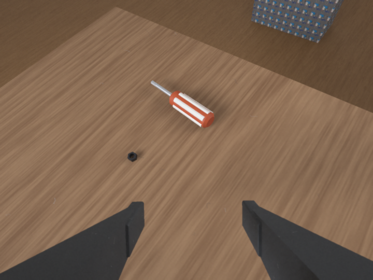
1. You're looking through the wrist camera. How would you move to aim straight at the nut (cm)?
left by 7.1 centimetres; up by 3.0 centimetres
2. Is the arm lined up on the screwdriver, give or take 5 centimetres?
no
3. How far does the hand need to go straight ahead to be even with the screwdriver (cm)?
10.1 centimetres
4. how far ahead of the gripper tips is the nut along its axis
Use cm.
9.5 centimetres
